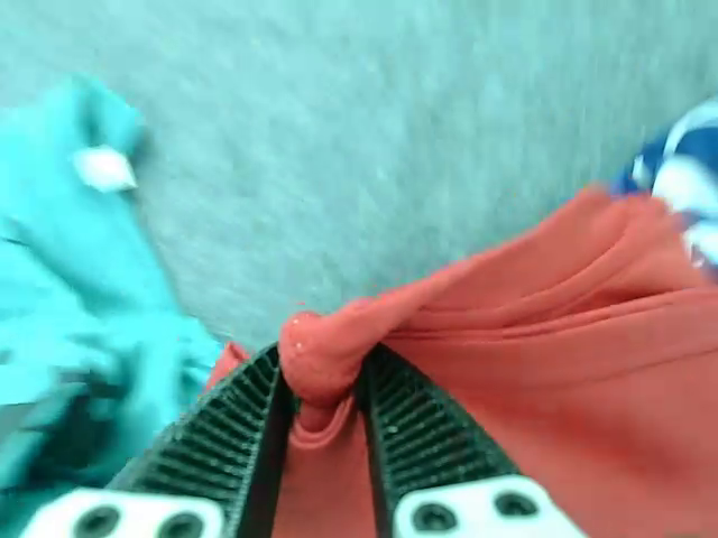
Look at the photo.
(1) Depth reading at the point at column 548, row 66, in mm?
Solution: Looks like 239 millimeters.
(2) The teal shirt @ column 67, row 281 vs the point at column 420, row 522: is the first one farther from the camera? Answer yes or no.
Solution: yes
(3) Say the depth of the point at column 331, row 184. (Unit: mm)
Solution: Roughly 231 millimeters.
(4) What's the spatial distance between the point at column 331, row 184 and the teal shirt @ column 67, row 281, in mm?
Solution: 121 millimeters or so.
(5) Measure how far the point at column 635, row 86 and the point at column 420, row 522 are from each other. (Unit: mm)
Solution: They're about 241 millimeters apart.
